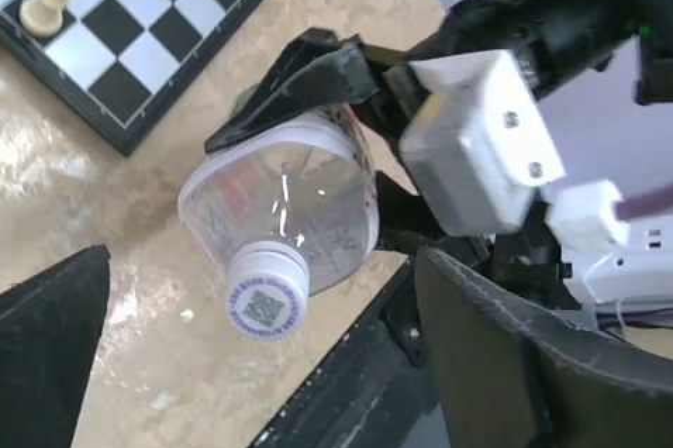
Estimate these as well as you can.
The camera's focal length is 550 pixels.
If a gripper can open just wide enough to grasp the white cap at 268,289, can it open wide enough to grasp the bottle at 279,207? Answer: no
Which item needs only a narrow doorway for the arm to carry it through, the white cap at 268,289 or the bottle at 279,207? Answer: the white cap
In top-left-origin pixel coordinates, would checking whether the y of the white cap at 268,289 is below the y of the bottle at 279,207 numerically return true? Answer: no
